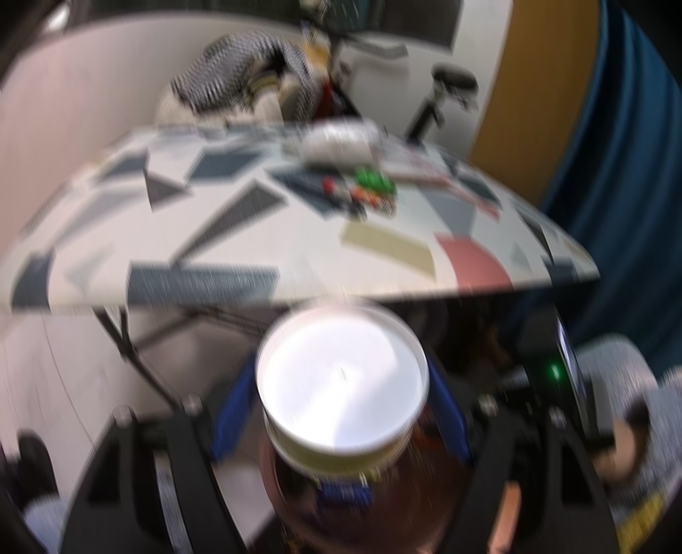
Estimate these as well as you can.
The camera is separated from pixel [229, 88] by 67.4 cm.
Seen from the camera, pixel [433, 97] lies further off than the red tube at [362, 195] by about 59.2 cm.
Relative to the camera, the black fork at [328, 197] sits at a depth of 27.3 cm.
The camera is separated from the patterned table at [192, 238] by 19.0 cm.
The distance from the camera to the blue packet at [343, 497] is 30.8 cm.
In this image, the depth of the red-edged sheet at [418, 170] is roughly 39.1 cm.
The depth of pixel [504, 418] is 6.2 cm.
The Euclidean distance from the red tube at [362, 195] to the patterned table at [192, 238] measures 17.9 cm.
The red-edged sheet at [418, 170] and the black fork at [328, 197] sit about 20.7 cm from each other.
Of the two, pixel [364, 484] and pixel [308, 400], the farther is pixel [364, 484].
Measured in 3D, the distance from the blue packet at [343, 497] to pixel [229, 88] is 115.3 cm.
